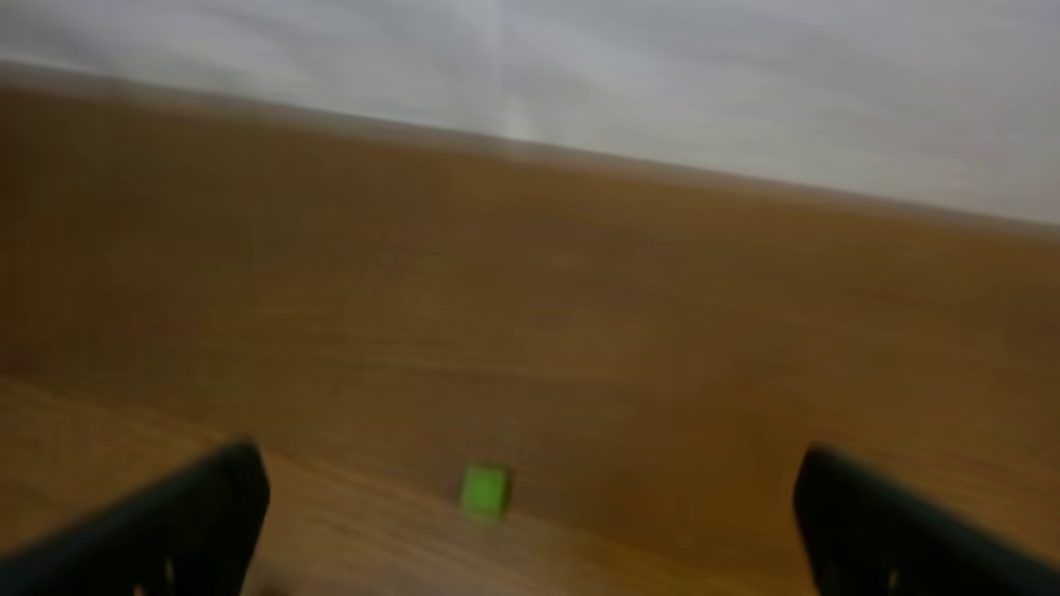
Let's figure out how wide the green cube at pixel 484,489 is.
around 30 millimetres
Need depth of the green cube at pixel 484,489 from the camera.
around 375 millimetres
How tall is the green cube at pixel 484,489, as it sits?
around 26 millimetres
